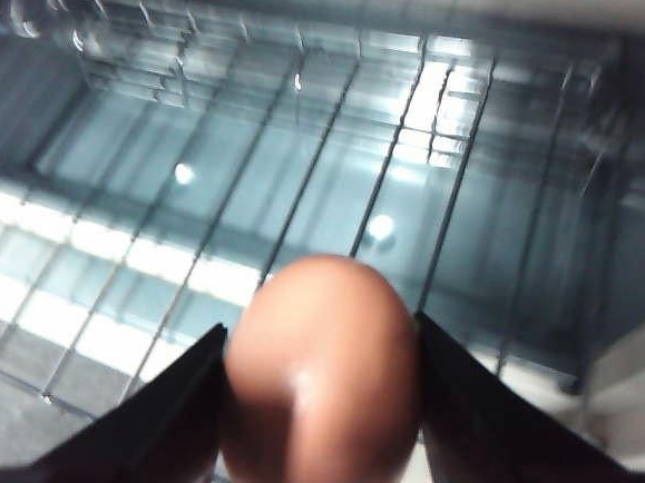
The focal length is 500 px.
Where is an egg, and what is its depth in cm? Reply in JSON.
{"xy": [322, 400], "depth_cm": 9.1}
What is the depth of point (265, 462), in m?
0.091
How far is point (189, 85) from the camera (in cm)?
26.8
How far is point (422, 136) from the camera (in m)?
0.236
